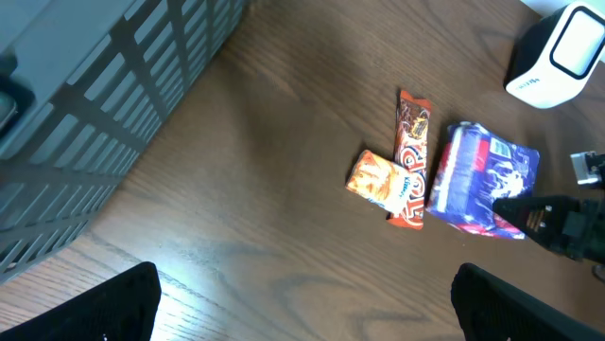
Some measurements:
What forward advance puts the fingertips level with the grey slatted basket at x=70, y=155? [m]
0.090 m

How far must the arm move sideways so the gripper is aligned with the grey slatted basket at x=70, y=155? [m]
left: 0.134 m

